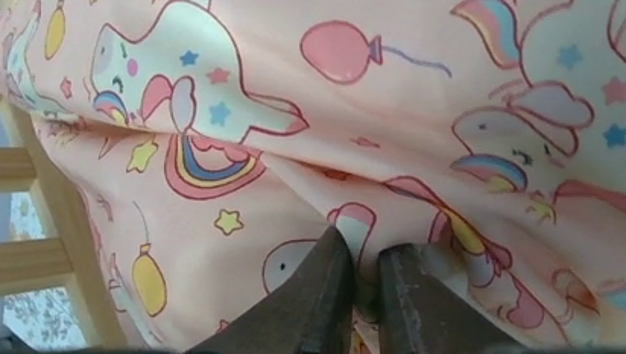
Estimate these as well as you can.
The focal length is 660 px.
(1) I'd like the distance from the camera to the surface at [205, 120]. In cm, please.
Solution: approx. 16.2 centimeters
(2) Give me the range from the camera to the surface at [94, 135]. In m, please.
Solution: approx. 0.209 meters
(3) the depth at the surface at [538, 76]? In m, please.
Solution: approx. 0.128 meters
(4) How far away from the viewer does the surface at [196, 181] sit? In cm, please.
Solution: approx. 16.8 centimeters
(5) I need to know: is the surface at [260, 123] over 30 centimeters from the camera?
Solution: no
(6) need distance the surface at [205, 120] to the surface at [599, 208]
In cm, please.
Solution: approx. 9.3 centimeters
